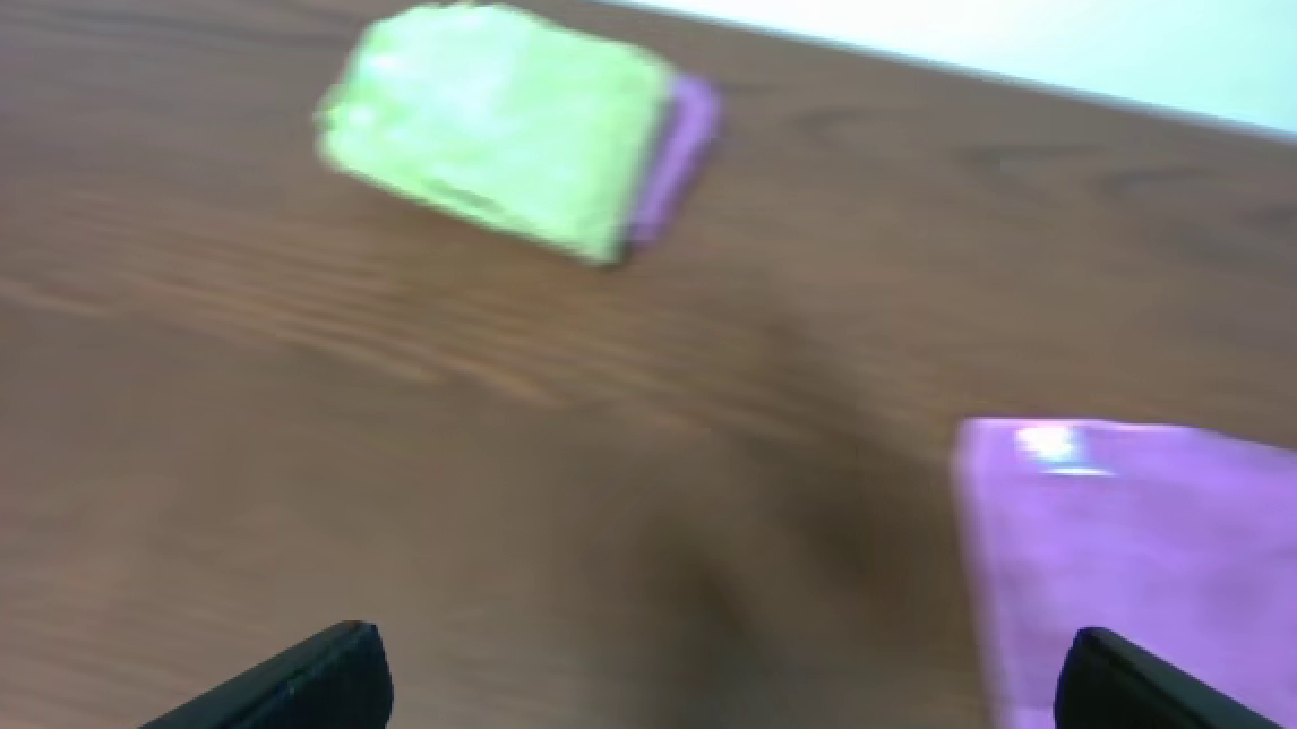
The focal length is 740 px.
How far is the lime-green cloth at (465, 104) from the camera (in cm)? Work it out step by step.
Actual size ~ 16.2 cm
Edge pixels: (348, 65), (644, 164)
Apparent size = sqrt((644 - 348)**2 + (164 - 65)**2) = 312 px
Distance from the camera = focal length * actual size / apparent size = 740 * 16.2 / 312 = 38.4 cm
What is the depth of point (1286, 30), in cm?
49.9
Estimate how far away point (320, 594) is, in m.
0.29
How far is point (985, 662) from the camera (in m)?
0.30
